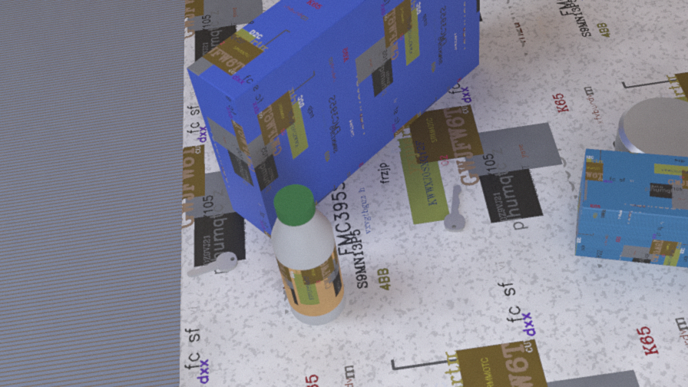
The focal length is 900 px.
Relative to the camera, the key at 454,214 sits at a depth of 32.0 inches.
The camera is separated from the box at 325,90 by 29.8 inches.
From the bottle at 307,257 to the key at 454,214 it is 7.3 inches.
